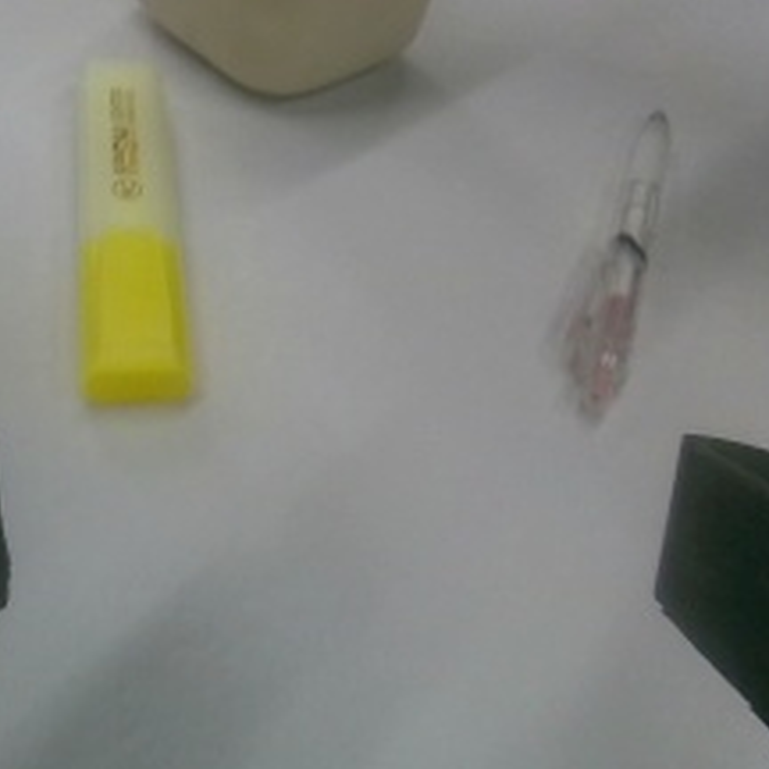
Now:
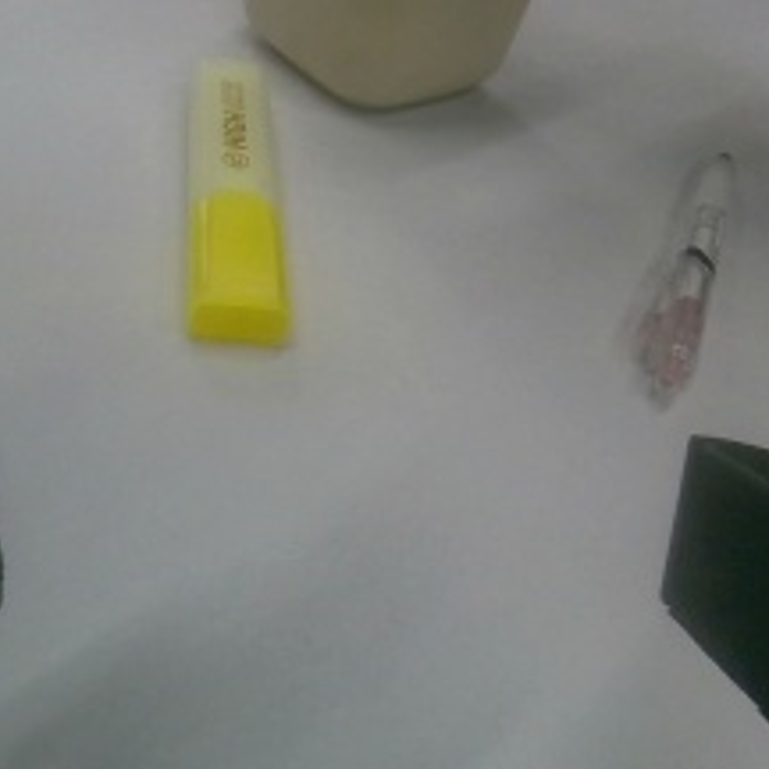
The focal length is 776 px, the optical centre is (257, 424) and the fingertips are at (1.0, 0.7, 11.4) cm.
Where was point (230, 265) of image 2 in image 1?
[124, 322]
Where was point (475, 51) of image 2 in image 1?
[386, 24]
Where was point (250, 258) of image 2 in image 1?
[146, 311]
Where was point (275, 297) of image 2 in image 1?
[174, 355]
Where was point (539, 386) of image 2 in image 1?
[464, 411]
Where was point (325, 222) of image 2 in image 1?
[230, 237]
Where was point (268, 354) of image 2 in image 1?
[173, 411]
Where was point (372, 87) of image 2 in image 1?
[278, 74]
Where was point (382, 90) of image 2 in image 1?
[290, 77]
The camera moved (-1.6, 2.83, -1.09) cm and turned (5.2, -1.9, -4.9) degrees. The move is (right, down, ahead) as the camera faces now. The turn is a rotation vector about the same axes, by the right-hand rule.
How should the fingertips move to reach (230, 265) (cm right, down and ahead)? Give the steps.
Same point in image 1: (124, 322)
Lens distortion: small
Without the rotation = (124, 322) rotated by (-5.2, 1.9, 4.9) degrees = (157, 384)
Shift in y = 384 − 265 = 119 px
Pixels from centre = 384 − 424 = -40 px
Depth = (focal length × move down − pixels from centre × move ahead) / shift = (776 × 2.83 − (-40) × (-1.09)) / 119 = (2196.08 − 43.6) / 119 = 2152.48 / 119 = 18.1 cm
Right of the camera = (x − centre x) × depth / focal length = (230 − 257) × 18.1 / 776 = -0.6 cm
Down from the camera = (y − centre y) × depth / focal length = (265 − 424) × 18.1 / 776 = -3.7 cm
Offset = (right, down, depth) − fingertips = (-0.6, -3.7, 18.1) − (1.0, 0.7, 11.4) = (-1.6, -4.4, 6.7) cm
Between the fingers? no
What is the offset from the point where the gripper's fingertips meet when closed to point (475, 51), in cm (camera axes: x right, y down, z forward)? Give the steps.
Same point in image 1: (386, 24)
Lens distortion: small
Without the rotation = (386, 24) rotated by (-5.2, 1.9, 4.9) degrees = (437, 120)
Shift in y = 120 − 51 = 69 px
Pixels from centre = 120 − 424 = -304 px
Depth = (focal length × move down − pixels from centre × move ahead) / shift = (776 × 2.83 − (-304) × (-1.09)) / 69 = (2196.08 − 331.36) / 69 = 1864.72 / 69 = 27.0 cm
Right of the camera = (x − centre x) × depth / focal length = (475 − 257) × 27.0 / 776 = 7.6 cm
Down from the camera = (y − centre y) × depth / focal length = (51 − 424) × 27.0 / 776 = -13.0 cm
Offset = (right, down, depth) − fingertips = (7.6, -13.0, 27.0) − (1.0, 0.7, 11.4) = (6.6, -13.7, 15.6) cm
Between the fingers? no
